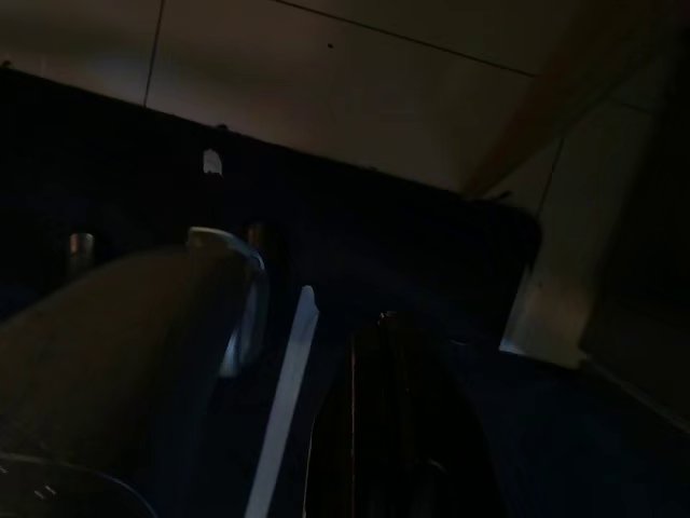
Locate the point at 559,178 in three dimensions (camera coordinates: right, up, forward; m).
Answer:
(0.302, 0.108, 0.622)

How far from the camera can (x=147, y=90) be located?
23.45 inches

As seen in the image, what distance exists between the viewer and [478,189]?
573 millimetres

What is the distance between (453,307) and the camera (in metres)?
0.63

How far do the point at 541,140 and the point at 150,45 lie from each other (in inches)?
20.89

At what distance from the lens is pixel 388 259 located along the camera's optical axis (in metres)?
0.62

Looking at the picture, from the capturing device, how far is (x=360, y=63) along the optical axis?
0.60m

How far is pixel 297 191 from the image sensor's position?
24.20 inches

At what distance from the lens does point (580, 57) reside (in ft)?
0.78

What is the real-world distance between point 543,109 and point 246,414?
556 mm

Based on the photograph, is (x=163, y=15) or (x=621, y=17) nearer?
(x=621, y=17)

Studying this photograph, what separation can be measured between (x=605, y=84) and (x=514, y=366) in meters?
0.50

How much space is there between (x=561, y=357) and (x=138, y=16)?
773 millimetres

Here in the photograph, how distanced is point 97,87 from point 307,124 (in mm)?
294

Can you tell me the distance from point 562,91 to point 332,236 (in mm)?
393

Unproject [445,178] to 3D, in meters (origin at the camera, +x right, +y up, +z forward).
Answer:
(0.139, 0.106, 0.615)

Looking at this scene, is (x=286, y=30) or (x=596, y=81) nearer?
(x=596, y=81)

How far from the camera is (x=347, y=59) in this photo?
1.970 ft

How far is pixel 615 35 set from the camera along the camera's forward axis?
0.681ft

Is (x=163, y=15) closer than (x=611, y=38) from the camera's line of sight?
No

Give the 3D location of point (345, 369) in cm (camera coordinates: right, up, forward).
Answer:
(0.0, -2.2, 8.2)
